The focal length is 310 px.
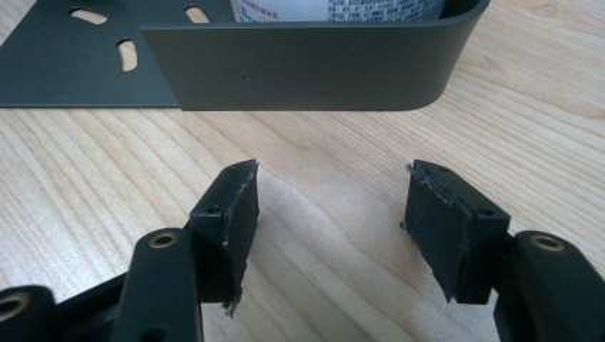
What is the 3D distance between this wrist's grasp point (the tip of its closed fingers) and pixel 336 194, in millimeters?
4

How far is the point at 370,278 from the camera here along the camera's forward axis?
98 mm

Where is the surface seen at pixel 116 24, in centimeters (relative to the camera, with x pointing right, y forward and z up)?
(-10.0, 16.5, 7.8)

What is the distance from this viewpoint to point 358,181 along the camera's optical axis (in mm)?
116

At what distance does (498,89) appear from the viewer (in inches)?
5.45

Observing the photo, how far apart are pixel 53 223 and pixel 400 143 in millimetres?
132

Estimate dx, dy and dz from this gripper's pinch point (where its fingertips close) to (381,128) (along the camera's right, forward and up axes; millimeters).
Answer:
(24, 16, 24)

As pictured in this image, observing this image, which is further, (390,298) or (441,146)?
(441,146)

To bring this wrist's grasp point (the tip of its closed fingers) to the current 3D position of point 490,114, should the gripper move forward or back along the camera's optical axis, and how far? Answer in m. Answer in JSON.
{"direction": "forward", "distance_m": 0.019}

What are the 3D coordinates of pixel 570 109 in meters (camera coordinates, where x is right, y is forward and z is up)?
(0.115, 0.132, 0.027)

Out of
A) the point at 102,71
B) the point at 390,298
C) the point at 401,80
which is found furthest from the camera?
the point at 102,71

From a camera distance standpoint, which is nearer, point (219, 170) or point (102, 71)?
point (219, 170)

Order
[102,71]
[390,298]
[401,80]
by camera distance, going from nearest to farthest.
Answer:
1. [390,298]
2. [401,80]
3. [102,71]

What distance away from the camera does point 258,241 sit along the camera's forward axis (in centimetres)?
10.5

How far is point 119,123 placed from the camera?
0.434 feet

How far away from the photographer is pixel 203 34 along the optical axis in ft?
0.334

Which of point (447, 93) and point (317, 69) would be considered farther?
point (447, 93)

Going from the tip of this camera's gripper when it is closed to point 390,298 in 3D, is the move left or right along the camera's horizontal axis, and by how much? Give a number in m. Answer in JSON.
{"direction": "right", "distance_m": 0.018}

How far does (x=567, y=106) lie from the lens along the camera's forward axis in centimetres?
13.3

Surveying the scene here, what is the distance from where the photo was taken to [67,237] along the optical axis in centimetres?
10.7

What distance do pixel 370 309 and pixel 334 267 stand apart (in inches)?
0.64

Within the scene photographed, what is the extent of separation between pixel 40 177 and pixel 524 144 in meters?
0.191

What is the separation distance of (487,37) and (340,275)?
0.467 feet

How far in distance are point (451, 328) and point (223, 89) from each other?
114 millimetres

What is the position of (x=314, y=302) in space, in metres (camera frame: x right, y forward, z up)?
(0.004, 0.095, -0.041)

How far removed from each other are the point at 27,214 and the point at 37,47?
97 millimetres

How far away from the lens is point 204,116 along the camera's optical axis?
0.133 metres
